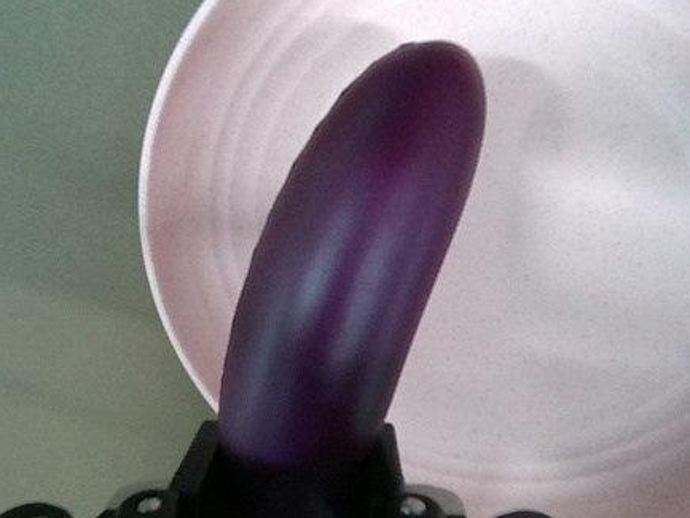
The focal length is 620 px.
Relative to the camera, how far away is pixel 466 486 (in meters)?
0.206

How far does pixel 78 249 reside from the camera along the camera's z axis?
22.5 cm

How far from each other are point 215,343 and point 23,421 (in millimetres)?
131

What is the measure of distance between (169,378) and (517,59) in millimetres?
170

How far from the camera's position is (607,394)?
0.626ft

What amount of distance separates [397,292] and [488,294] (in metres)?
0.072

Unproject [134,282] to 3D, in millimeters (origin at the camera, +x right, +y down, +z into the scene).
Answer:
(-77, 9, 225)

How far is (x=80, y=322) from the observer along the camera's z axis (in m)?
0.239

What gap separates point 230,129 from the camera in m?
0.176

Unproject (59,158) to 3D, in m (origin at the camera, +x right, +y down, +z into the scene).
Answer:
(-0.099, -0.035, 0.210)

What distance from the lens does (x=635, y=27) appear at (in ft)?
0.492

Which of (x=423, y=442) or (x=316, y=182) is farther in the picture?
(x=423, y=442)

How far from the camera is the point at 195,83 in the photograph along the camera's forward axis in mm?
163

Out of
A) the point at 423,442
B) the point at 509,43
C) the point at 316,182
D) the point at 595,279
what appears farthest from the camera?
the point at 423,442

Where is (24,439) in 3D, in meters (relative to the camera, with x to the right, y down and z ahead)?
(-0.144, 0.081, 0.275)

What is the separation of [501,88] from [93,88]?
12.8 centimetres

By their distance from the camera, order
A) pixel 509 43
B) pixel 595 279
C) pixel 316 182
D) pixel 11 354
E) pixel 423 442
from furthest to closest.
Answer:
pixel 11 354, pixel 423 442, pixel 595 279, pixel 509 43, pixel 316 182

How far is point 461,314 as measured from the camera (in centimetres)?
19.2

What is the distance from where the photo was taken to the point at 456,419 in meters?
0.206

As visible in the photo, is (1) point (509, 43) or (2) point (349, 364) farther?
(1) point (509, 43)

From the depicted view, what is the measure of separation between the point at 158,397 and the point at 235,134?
0.399 ft

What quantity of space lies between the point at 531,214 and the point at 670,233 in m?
0.037

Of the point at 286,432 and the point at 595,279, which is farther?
the point at 595,279
